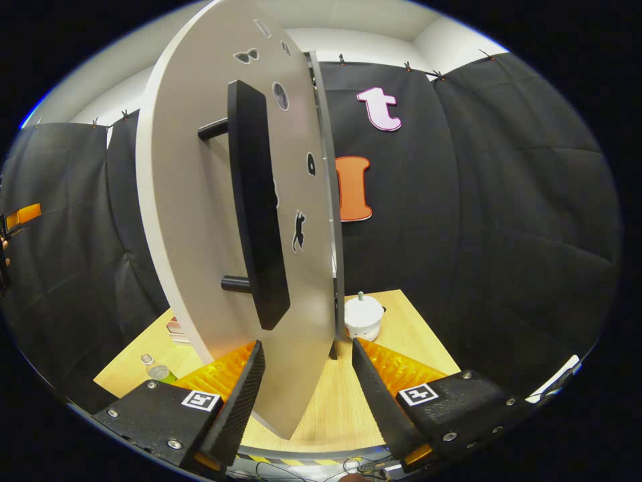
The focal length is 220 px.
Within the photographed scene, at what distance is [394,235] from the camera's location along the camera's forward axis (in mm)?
963

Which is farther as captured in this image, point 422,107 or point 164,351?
point 422,107

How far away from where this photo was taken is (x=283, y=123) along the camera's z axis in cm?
20.6

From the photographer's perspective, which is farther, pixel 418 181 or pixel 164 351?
pixel 418 181

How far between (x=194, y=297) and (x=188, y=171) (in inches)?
3.21

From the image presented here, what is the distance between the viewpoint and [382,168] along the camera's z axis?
0.893 metres

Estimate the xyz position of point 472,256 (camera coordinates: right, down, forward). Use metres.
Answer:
(0.730, 0.074, 0.833)

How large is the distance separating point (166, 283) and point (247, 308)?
0.072m

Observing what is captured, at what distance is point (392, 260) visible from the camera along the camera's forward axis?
991 millimetres

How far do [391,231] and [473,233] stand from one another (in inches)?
16.33

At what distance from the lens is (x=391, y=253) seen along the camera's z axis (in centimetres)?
98.3

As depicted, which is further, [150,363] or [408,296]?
[408,296]

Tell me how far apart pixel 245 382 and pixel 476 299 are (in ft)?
3.587

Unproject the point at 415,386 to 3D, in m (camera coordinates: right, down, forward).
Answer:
(0.048, 0.078, 0.072)

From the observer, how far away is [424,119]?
80.6 cm

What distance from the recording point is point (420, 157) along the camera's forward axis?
0.859 m

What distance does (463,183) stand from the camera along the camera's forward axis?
832 millimetres

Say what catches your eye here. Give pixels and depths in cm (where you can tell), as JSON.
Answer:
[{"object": "white lidded jar", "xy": [364, 318], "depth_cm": 57.4}, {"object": "bottle", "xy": [156, 369], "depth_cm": 29.1}, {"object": "table", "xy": [333, 409]}, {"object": "door", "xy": [193, 220], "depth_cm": 10.4}]
